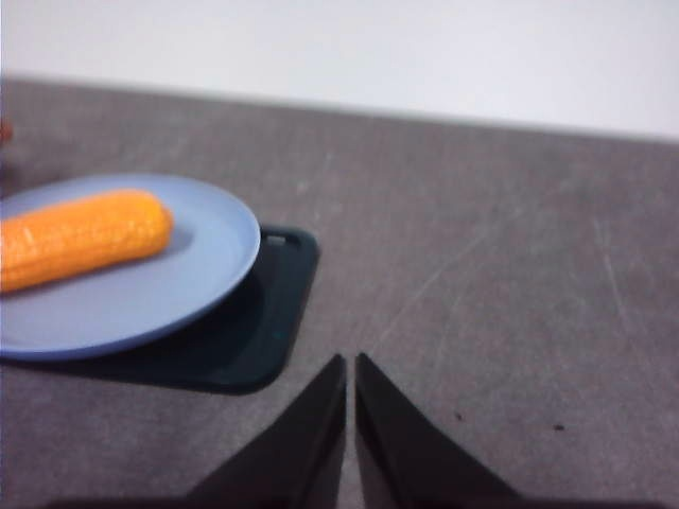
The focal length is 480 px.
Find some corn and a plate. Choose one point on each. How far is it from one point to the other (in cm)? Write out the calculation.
Corn: pixel (80, 239), depth ≈ 30.0 cm
Plate: pixel (202, 265), depth ≈ 33.3 cm
Offset across the image ≈ 6.8 cm
Depth offset = 33.3 − 30.0 = 3.3 cm
Distance = √(offset across the image² + depth offset²) = √(6.8² + 3.3²) = 7.6 cm
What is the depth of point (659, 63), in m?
0.633
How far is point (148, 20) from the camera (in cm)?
66.9
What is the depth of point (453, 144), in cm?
61.0
